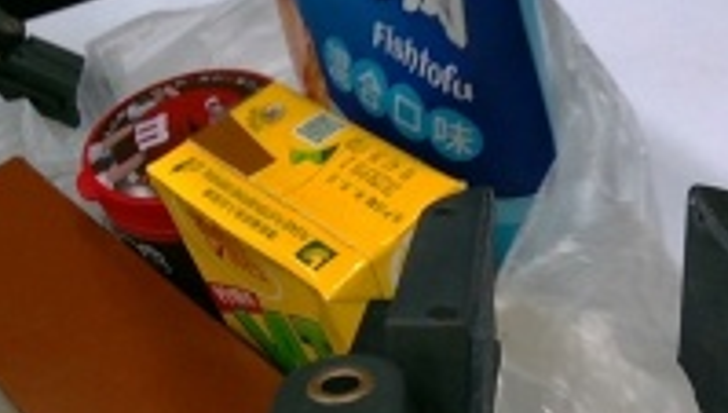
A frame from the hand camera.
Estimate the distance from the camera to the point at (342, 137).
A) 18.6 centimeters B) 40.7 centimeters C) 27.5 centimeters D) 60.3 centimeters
A
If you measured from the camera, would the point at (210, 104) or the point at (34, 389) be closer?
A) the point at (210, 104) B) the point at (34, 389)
B
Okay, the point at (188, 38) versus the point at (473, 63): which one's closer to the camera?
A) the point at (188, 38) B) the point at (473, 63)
B
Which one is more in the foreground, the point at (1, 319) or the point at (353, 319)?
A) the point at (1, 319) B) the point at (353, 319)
B
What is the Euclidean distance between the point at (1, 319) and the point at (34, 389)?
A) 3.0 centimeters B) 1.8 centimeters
A
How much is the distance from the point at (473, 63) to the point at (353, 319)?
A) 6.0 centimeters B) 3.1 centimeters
A
